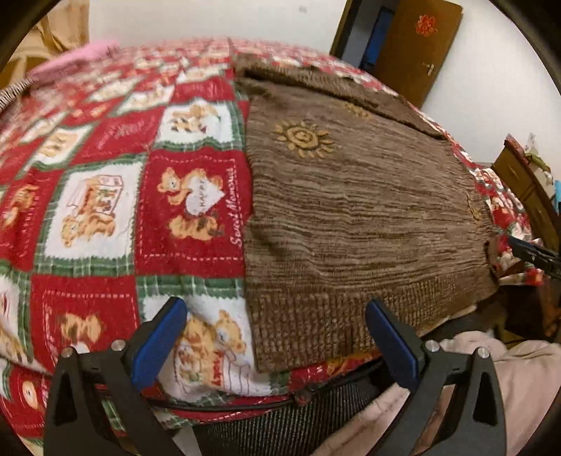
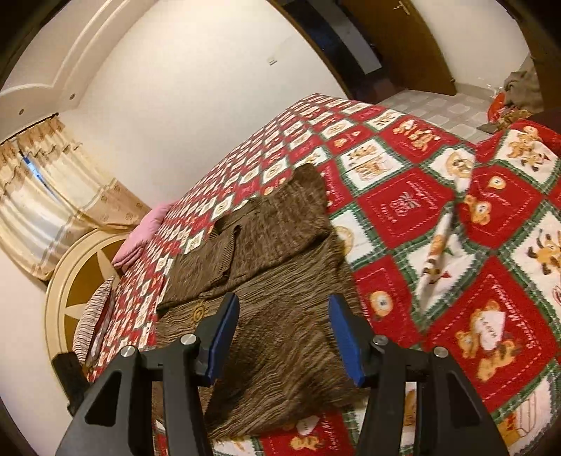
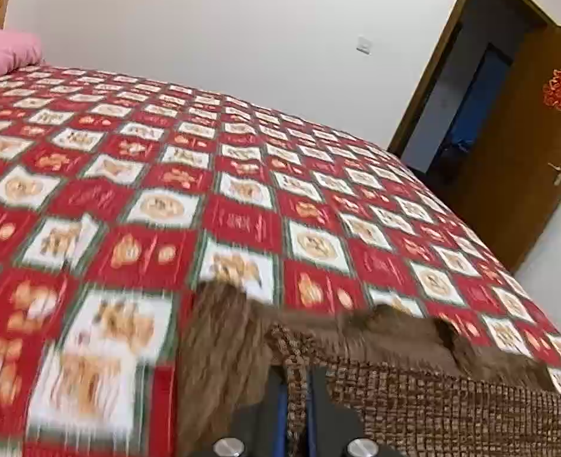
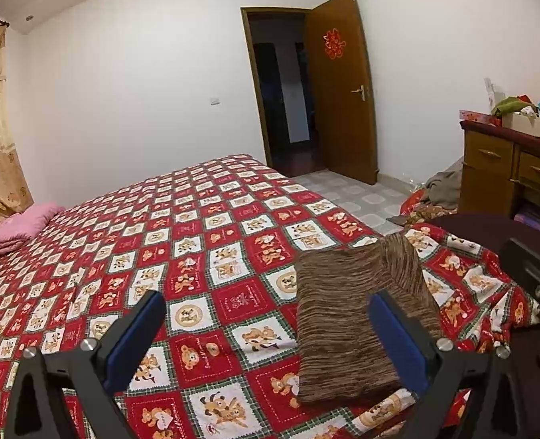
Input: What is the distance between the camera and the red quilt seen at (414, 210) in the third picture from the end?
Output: 193 millimeters
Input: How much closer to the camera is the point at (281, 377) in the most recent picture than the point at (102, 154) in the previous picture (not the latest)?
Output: 228 millimeters
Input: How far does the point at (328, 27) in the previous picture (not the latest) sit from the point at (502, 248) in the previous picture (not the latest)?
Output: 1783 millimeters
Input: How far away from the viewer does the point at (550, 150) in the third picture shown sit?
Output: 1831 millimeters
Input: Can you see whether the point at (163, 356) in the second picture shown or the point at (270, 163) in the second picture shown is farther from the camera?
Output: the point at (270, 163) in the second picture shown
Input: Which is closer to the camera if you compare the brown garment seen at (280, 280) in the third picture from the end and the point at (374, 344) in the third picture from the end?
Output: the point at (374, 344) in the third picture from the end
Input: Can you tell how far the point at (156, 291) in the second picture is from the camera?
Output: 605 millimeters
